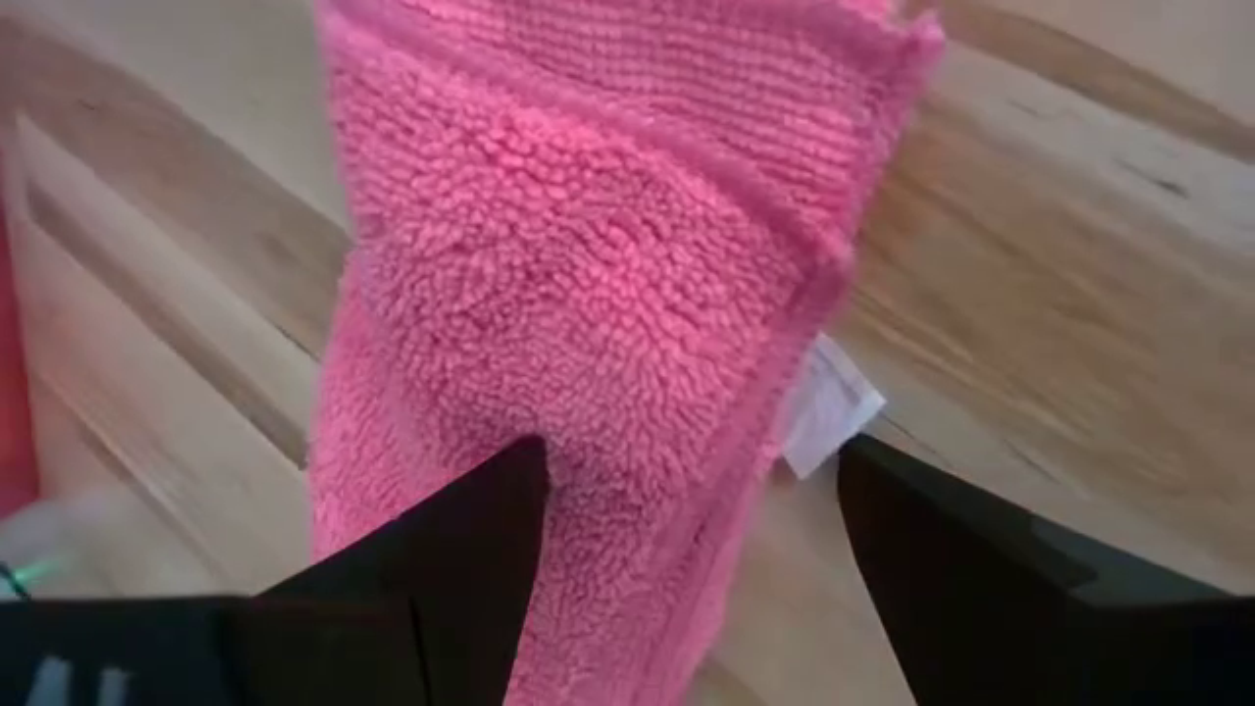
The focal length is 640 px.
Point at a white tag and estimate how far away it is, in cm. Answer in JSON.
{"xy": [834, 401], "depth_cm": 10.9}
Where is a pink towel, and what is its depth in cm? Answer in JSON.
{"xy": [616, 153], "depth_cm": 11.0}
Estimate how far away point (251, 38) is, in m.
0.156
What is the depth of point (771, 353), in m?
0.109
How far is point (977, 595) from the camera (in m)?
0.069
